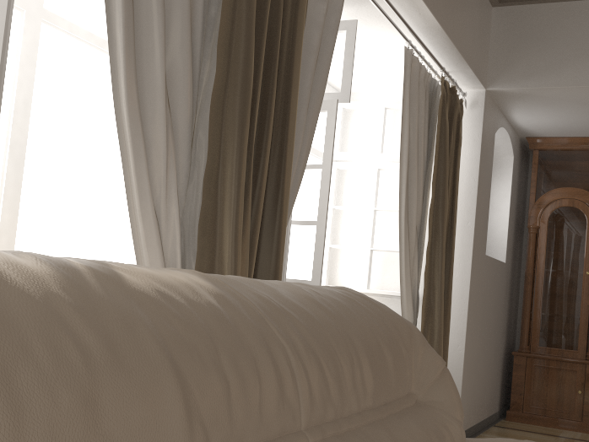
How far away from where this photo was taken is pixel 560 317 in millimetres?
5913

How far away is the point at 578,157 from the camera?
19.7ft

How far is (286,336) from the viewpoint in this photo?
1.18 m

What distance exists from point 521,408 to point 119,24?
16.4 feet

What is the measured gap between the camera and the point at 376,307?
176 centimetres

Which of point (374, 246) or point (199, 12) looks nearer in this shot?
point (199, 12)

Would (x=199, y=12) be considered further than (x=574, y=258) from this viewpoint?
No

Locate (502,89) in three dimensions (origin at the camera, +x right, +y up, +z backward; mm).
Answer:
(1354, 853, -4901)

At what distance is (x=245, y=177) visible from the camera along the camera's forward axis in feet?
7.51

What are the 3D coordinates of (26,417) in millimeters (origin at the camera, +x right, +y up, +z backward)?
(-235, -172, -650)

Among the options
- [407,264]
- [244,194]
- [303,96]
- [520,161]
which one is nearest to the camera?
[244,194]

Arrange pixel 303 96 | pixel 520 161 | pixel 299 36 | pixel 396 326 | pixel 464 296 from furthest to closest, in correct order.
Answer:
pixel 520 161 → pixel 464 296 → pixel 303 96 → pixel 299 36 → pixel 396 326

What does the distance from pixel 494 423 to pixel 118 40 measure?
4.70 m

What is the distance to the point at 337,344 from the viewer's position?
1339mm

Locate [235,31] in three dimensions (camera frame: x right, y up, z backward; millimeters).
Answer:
(-177, 563, -2242)

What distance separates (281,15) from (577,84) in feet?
9.30

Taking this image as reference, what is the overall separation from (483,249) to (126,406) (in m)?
4.59

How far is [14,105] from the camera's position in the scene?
2.66 metres

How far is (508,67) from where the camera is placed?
489cm

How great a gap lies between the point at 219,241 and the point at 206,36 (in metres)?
0.62

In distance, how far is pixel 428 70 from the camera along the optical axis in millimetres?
4646

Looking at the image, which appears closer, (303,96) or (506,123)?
(303,96)

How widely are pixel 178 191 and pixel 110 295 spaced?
1.33 metres
